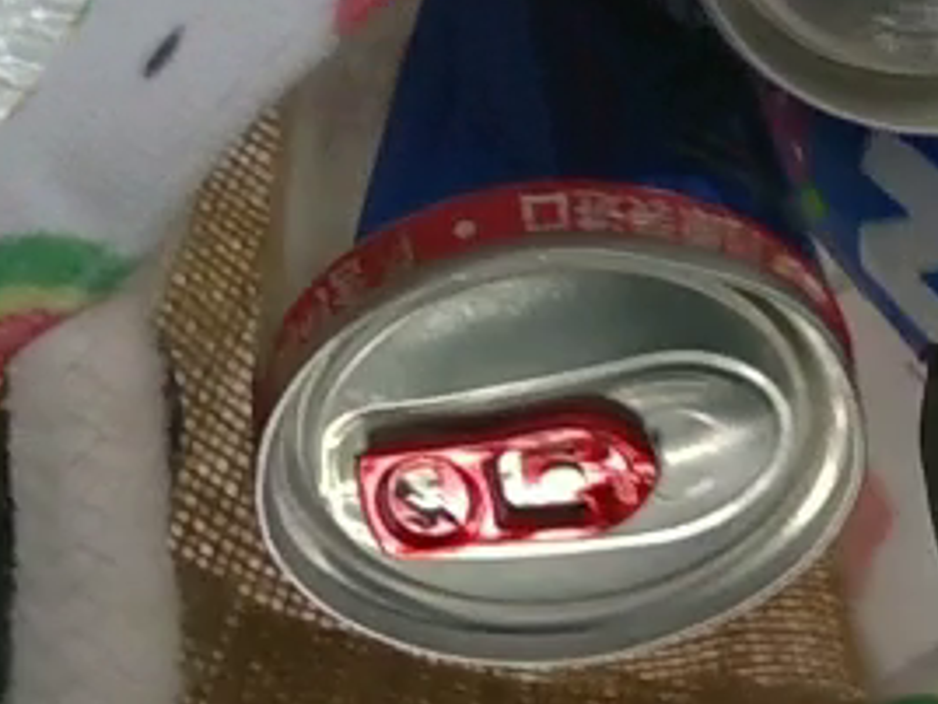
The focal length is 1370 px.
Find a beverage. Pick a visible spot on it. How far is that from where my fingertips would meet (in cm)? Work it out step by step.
Where the fingertips would meet: at (546, 390), depth ≈ 14.9 cm
Beverage: at (558, 460), depth ≈ 11.2 cm
Forward = object depth - fingertip depth = 11.2 - 14.9 = -3.7 cm
Right of the fingertips ≈ 0.1 cm
Down from the fingertips ≈ 0.2 cm
Distance = sqrt(forward^2 + right^2 + down^2) = sqrt((-3.7)^2 + 0.1^2 + 0.2^2) = 3.7 cm
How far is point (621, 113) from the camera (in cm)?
11.4
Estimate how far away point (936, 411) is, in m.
0.14
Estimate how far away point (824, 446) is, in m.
0.12
